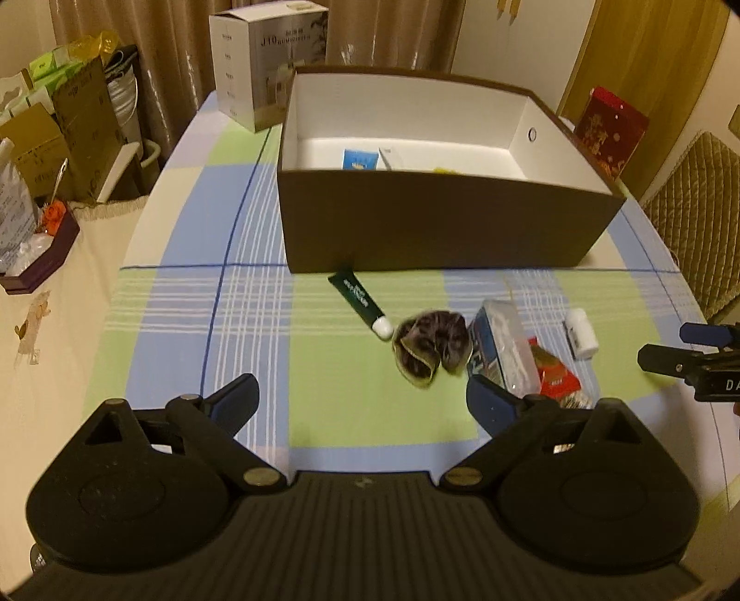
**Which way, left or right in the camera's view, would the dark scrunchie move if kicked on the side turned toward the red snack packet seen at column 555, row 375?
a: left b: right**
a

**If we keep only the pixel columns to the right of the white bottle seen at column 581, row 333's center, is the green tube seen at column 358, row 298's center kept?
a: yes b: no**
b

**Pulled directly away from the camera, would the white bottle seen at column 581, row 333 lead the way ahead of the blue tube seen at column 360, row 159?
a: no b: yes**
a

**A person stands across from the camera looking straight at it. To that person, is the dark scrunchie on the right or left side of the white bottle seen at column 581, row 333?
a: left b: right**
b

**Seen from the camera, which direction should I sweep my arm to get from the green tube seen at column 358, row 298 over to the red snack packet seen at column 555, row 375: left or right?
a: left b: right**
b

**Suppose the picture is drawn on a screen starting at its bottom row. Which shows up first, the blue tube seen at column 360, row 159 or the dark scrunchie?
a: the dark scrunchie b: the blue tube**
a

